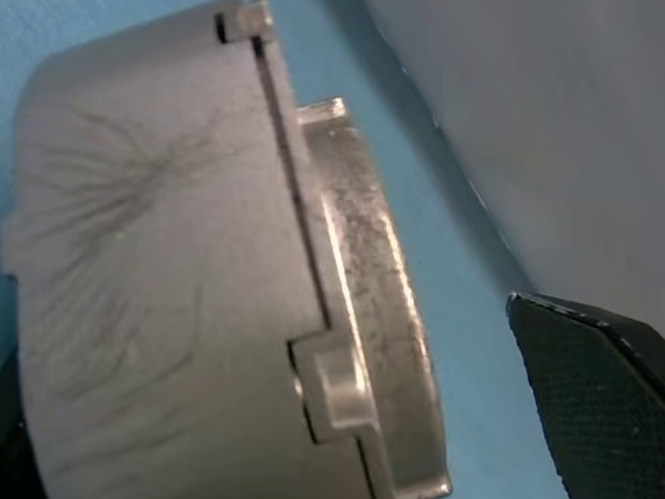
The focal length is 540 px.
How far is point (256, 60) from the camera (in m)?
0.064
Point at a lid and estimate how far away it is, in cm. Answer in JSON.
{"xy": [366, 294], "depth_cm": 6.4}
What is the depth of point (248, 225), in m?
0.059
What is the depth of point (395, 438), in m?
0.064
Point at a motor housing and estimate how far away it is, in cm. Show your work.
Position in the image: (182, 305)
Opposite edges: (20, 373), (405, 270)
Apparent size = sqrt((405 - 20)^2 + (373 - 270)^2) = 399 px
Actual size: about 4.5 cm
Depth = focal length * actual size / apparent size = 540 * 4.5 / 399 = 6.1 cm
